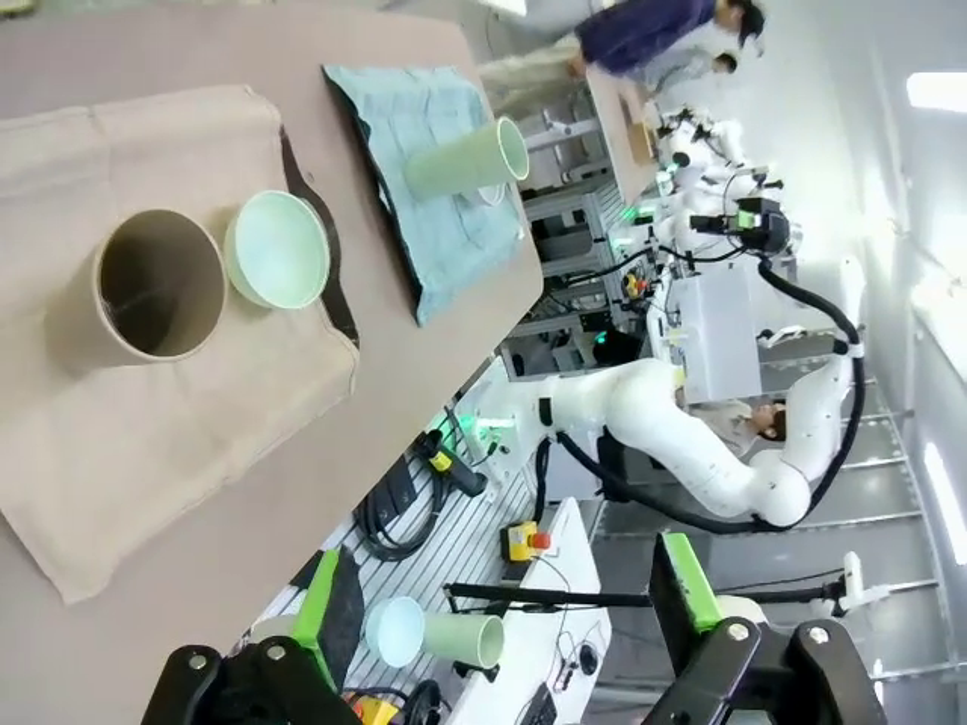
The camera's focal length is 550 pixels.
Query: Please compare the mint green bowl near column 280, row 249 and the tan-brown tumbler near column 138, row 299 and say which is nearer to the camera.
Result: The tan-brown tumbler
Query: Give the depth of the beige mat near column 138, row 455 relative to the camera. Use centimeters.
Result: 37.3cm
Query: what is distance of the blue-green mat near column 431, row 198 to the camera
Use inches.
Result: 30.1in
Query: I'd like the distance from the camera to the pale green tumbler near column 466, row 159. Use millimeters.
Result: 679mm
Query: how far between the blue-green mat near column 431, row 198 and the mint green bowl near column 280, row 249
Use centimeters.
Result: 32.6cm
